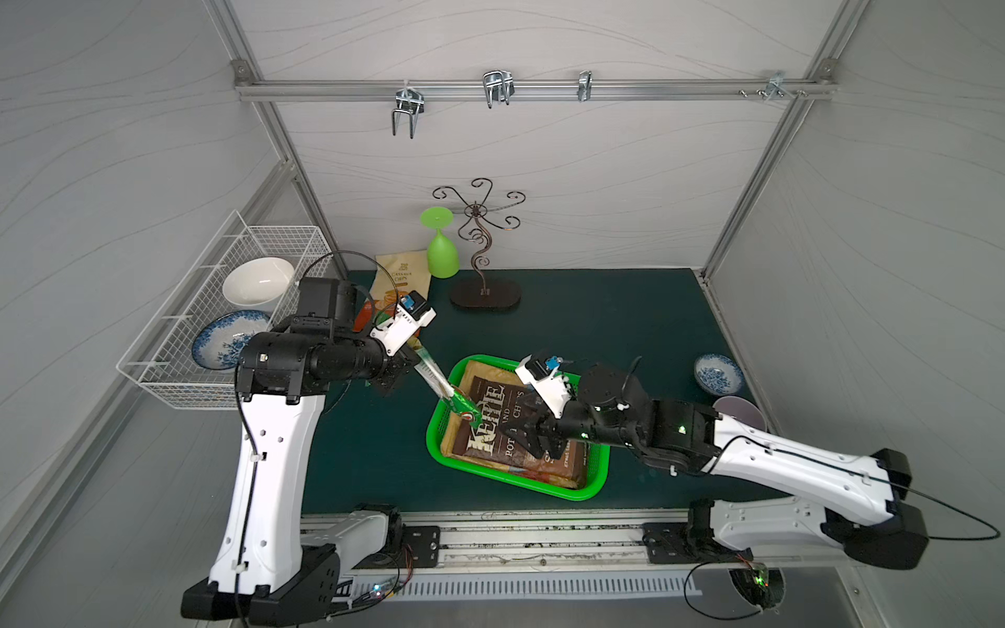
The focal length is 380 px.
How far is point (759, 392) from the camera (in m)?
1.034
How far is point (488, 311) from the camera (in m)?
1.142
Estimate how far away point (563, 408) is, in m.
0.553
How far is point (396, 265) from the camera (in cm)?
120.0
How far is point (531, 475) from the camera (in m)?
0.794
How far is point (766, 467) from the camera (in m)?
0.435
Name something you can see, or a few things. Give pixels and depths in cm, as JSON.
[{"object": "dark metal ornament stand", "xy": [482, 293], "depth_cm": 116.7}, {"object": "aluminium base rail", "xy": [599, 556], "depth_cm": 74.2}]
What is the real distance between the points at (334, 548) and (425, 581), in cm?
33.2
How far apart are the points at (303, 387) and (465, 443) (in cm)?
45.4
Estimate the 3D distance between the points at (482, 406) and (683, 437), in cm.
45.4
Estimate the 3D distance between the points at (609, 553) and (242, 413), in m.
0.693
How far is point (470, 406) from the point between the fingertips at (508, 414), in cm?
6.3
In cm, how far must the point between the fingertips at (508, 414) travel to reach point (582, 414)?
14.0
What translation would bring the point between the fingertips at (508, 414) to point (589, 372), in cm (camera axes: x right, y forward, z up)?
10.6, -13.3, 9.1
